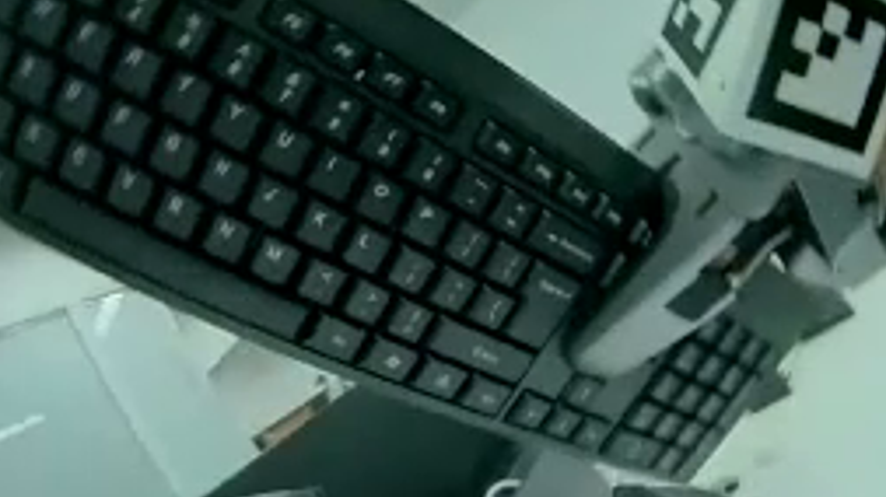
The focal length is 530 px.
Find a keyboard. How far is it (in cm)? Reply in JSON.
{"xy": [141, 75], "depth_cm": 14.5}
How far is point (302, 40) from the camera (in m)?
0.161
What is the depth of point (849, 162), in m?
0.153
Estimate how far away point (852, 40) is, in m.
0.137
